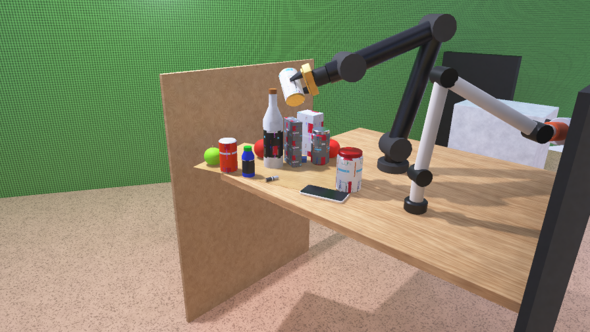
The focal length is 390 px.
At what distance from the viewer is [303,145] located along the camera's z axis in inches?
65.16

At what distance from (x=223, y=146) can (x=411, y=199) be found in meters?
0.680

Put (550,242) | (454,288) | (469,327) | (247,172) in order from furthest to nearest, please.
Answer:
(454,288) → (469,327) → (247,172) → (550,242)

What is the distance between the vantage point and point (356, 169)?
1274 millimetres

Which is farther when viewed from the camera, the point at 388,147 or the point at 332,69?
the point at 388,147

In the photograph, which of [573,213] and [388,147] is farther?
[388,147]

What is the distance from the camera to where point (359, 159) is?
126.8cm

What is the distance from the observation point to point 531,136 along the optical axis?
106.1 centimetres

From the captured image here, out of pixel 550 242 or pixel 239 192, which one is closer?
pixel 550 242

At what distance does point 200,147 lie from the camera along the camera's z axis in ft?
5.881

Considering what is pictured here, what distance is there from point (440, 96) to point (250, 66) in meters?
1.069

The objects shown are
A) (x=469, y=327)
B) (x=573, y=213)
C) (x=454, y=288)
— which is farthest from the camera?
(x=454, y=288)

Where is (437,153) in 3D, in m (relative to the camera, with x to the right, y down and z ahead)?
(0.623, -0.053, 1.704)

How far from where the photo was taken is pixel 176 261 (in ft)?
8.282

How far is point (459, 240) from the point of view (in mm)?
1041

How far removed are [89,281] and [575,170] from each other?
2461 mm

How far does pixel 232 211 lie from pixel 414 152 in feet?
3.160

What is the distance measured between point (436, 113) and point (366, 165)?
511mm

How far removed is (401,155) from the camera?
145.8 cm

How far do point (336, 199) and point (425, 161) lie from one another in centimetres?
29.9

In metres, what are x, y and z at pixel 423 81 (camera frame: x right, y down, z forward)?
(0.459, -0.302, 1.389)

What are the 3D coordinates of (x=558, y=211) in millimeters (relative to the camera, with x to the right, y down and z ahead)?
(482, 84, 712)

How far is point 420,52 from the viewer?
137.6 cm
